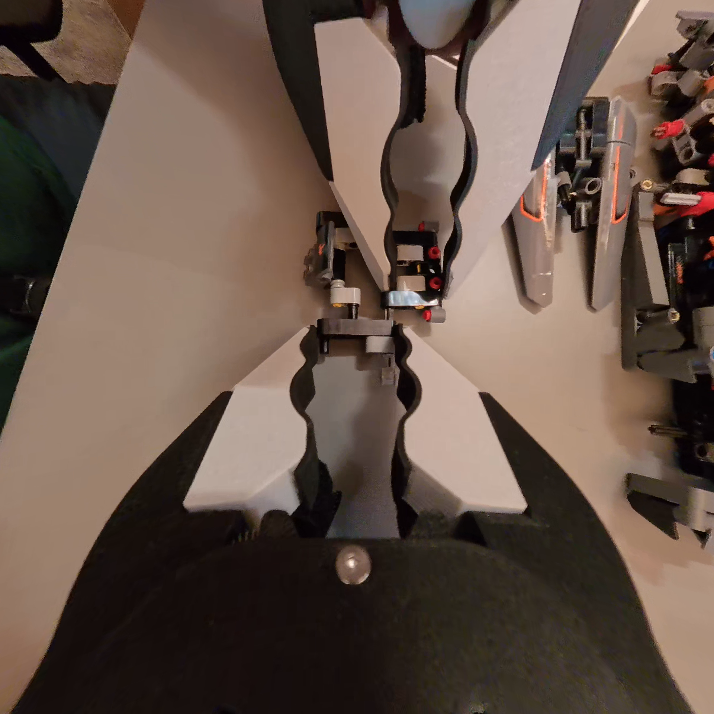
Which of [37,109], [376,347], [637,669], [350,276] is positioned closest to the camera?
[637,669]

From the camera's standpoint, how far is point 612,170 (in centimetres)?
15.6

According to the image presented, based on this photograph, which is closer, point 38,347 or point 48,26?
point 38,347

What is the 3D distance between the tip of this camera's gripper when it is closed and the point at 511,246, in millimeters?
101

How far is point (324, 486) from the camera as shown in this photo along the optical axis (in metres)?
0.15

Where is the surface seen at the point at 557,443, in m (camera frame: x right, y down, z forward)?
(0.104, 0.045, 0.155)

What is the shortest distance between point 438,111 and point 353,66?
122 mm

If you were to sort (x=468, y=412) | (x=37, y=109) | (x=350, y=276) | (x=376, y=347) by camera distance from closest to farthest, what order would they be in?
(x=468, y=412) < (x=376, y=347) < (x=350, y=276) < (x=37, y=109)

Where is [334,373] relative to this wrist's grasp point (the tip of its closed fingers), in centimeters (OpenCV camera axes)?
(-1.3, 2.4, 0.9)

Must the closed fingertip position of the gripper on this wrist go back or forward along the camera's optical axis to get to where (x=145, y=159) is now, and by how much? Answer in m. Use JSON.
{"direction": "forward", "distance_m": 0.026}

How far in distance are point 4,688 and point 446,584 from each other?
238 mm

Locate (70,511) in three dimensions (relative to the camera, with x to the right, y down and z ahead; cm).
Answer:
(-14.6, 7.9, 15.3)

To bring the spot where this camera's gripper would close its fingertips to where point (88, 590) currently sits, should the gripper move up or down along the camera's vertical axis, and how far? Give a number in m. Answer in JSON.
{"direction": "down", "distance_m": 0.053}

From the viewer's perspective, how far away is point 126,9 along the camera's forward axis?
44.9cm

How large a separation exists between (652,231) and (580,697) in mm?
206

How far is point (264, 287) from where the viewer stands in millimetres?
168

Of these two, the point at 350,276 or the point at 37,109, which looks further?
the point at 37,109

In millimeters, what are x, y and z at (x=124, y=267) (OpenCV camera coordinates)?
(-132, -51, 170)

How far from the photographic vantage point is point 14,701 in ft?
0.46

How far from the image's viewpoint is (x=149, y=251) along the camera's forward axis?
6.75 inches

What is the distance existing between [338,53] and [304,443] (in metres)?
0.11

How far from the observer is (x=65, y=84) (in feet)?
0.89

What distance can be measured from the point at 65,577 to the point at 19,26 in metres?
0.46

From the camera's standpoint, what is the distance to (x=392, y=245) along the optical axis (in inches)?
5.37

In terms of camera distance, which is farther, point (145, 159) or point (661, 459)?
point (145, 159)

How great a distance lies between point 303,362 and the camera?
104 millimetres

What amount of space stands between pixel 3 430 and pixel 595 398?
1.027ft
